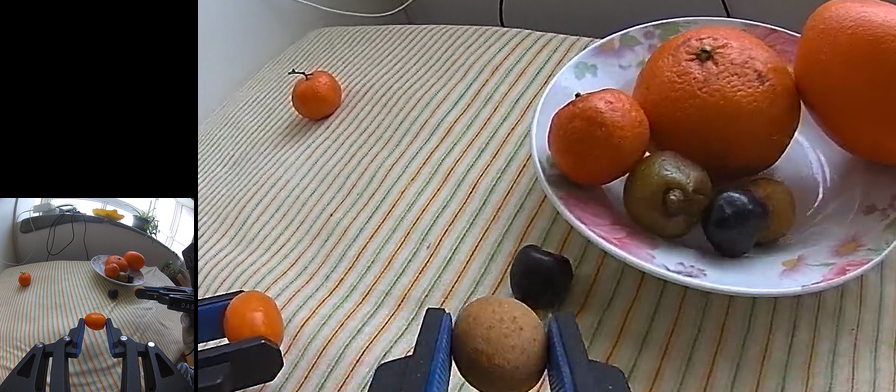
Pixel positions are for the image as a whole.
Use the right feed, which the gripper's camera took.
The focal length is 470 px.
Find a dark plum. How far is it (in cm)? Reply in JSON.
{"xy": [540, 274], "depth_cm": 17.5}
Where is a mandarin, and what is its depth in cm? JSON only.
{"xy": [598, 137], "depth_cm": 16.3}
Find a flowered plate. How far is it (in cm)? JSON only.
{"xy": [864, 244], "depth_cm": 12.9}
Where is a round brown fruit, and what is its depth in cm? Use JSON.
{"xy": [500, 346], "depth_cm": 10.9}
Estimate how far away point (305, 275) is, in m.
0.226
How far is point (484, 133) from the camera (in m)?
0.266
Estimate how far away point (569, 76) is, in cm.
22.9
